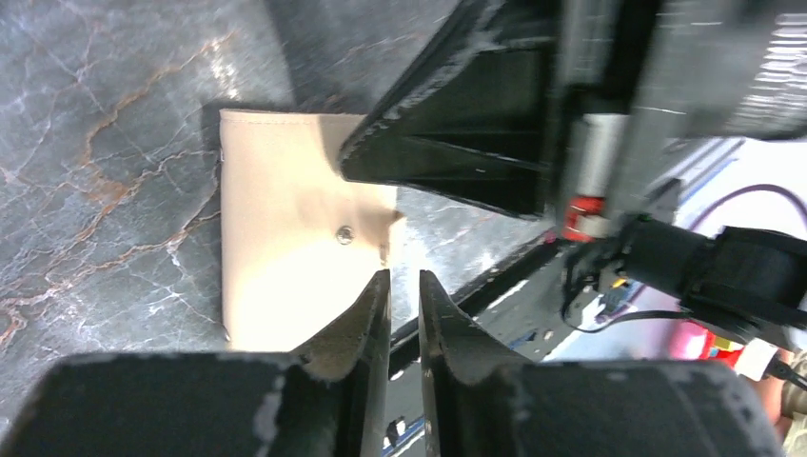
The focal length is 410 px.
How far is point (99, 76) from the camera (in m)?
0.124
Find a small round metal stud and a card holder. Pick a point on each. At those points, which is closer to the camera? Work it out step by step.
Small round metal stud: at (345, 234), depth ≈ 18.8 cm
Card holder: at (276, 210), depth ≈ 16.4 cm
Compare the depths: 16.4 < 18.8
Closer: card holder
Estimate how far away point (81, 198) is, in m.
0.132
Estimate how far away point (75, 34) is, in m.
0.117
